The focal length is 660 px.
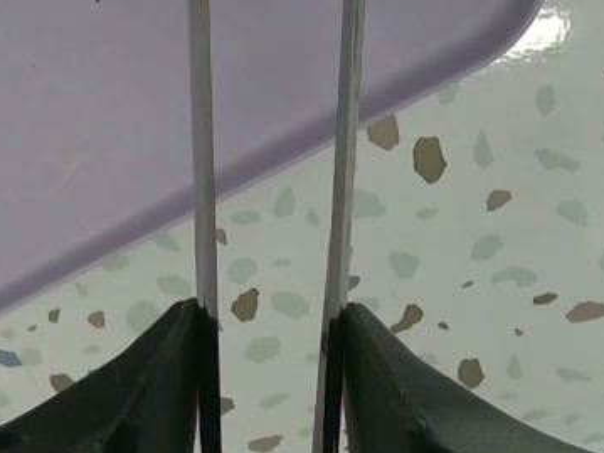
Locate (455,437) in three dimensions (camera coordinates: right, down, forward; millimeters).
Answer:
(17, 24, 75)

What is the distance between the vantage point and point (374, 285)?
0.293 meters

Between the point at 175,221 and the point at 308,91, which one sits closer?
the point at 308,91

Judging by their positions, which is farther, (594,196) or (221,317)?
(221,317)

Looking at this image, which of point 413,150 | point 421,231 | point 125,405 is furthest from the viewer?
point 421,231

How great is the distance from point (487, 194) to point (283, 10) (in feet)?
0.356

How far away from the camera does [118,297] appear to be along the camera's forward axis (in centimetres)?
30.0

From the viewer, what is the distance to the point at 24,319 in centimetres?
31.0

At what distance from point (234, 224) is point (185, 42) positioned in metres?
0.079

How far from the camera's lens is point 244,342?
31.4 centimetres

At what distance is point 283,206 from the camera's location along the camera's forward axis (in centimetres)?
27.3

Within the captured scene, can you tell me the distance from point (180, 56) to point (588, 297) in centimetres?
20.1

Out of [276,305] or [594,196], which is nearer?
[594,196]

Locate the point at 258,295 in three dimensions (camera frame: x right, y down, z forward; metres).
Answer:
(-0.020, 0.031, 0.298)

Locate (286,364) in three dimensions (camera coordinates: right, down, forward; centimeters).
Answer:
(-0.8, 6.7, 32.1)

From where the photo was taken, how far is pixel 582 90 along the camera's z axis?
24.3cm

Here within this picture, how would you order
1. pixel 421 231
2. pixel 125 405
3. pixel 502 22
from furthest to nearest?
1. pixel 421 231
2. pixel 502 22
3. pixel 125 405

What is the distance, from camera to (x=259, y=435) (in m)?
0.350

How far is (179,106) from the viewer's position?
0.246 metres

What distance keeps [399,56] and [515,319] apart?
13.7 centimetres

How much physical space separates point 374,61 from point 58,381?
225 mm

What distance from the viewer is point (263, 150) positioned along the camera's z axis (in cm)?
25.6

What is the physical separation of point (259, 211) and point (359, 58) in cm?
7.7
